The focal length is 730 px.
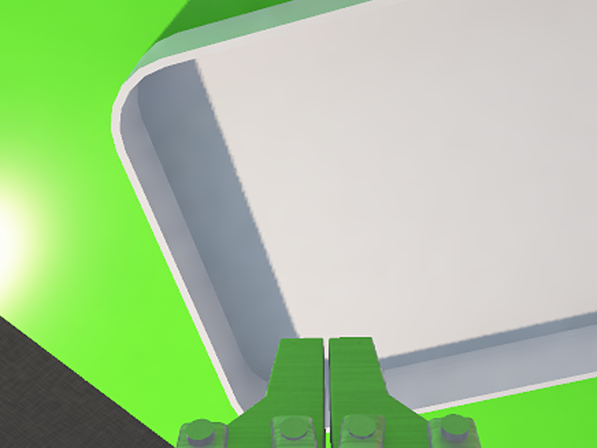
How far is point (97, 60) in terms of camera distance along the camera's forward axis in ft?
1.171

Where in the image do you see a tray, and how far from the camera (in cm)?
(459, 165), 37.7 cm

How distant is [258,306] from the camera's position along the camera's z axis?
42.5cm

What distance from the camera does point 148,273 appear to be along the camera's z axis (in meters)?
0.419

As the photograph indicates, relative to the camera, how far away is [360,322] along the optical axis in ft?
1.410

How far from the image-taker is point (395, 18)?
339 mm

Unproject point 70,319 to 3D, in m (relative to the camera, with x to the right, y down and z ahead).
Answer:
(-0.133, 0.056, 0.437)

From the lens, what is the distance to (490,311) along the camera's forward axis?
0.424 metres

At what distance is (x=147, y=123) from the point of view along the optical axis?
370 millimetres

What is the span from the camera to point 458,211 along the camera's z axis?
39.1 centimetres

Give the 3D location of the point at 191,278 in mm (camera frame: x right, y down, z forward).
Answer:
(-56, 28, 385)

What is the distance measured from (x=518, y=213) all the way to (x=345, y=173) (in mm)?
96
